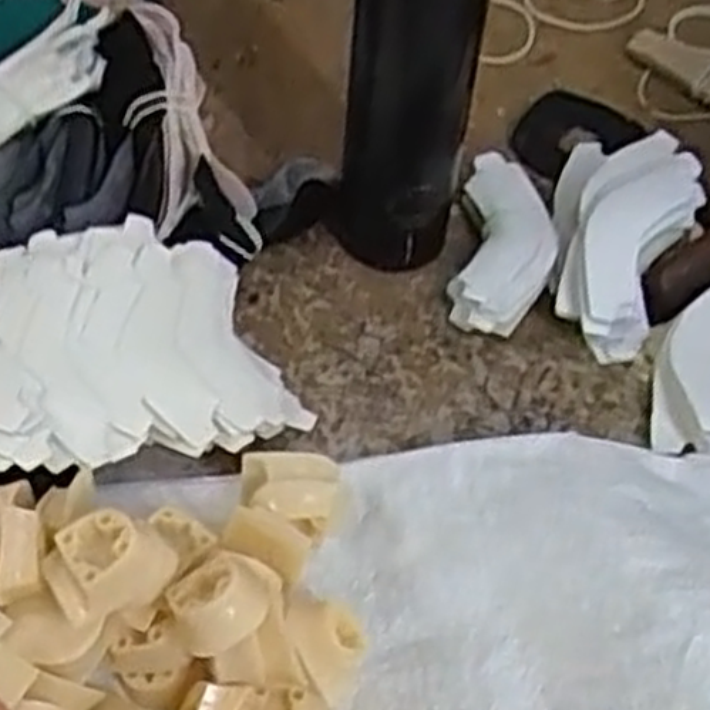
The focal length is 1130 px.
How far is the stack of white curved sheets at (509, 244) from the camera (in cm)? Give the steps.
Opposite edges: (517, 163), (489, 335)
Physical size ≈ 10.0 cm
Size in the image = sqrt((517 - 489)^2 + (335 - 163)^2) = 174 px
Depth = focal length * physical size / size in the image = 1130 * 10.0 / 174 = 64.9 cm
